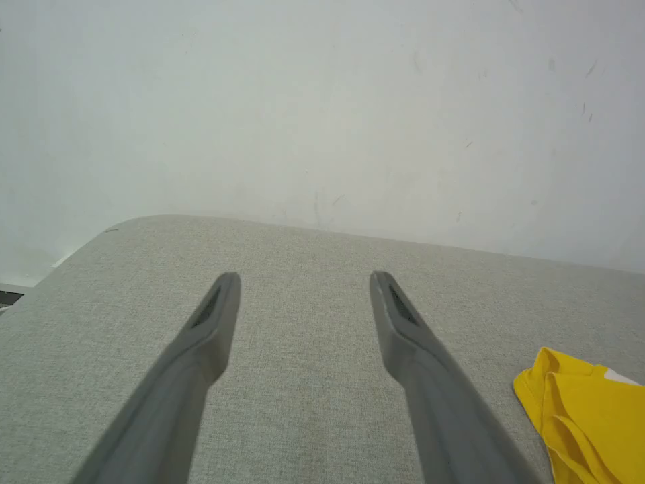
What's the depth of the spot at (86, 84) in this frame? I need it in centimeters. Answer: 52.2 cm.
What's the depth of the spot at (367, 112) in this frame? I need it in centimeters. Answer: 53.7 cm.
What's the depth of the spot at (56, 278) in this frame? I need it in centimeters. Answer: 31.2 cm.
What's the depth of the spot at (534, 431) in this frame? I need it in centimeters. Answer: 22.2 cm.
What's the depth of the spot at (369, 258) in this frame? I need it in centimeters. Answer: 39.6 cm.
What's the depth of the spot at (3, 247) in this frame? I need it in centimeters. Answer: 70.2 cm.
